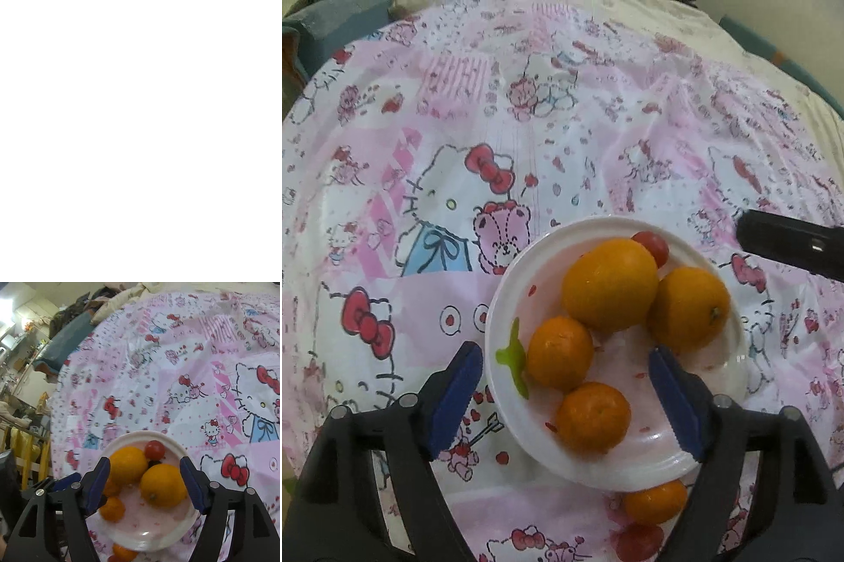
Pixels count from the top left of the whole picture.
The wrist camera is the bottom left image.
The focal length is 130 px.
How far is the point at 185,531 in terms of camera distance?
0.384 feet

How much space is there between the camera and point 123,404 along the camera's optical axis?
27.3cm

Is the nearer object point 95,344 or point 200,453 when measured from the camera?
point 200,453

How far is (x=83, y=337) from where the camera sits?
480 mm

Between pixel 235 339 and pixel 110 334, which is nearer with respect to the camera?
pixel 235 339

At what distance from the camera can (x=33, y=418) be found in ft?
5.47

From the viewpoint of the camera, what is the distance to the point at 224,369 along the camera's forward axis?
0.19 m

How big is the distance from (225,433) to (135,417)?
0.16m

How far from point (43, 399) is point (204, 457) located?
218.0 centimetres

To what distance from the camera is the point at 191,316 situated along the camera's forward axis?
9.76 inches

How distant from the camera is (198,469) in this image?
0.16m

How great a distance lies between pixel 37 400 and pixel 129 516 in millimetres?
2506

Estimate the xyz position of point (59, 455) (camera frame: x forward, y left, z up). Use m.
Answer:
(0.376, 0.273, -0.108)

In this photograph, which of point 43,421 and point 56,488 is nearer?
point 56,488

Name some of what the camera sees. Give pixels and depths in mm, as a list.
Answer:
- tomato [154,450]: 184 mm
- plate [181,452]: 172 mm
- oranges [162,484]: 138 mm

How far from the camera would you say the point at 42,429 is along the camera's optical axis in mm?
1711

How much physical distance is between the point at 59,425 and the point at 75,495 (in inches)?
15.86

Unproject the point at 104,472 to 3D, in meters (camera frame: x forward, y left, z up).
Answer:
(0.095, 0.028, -0.038)
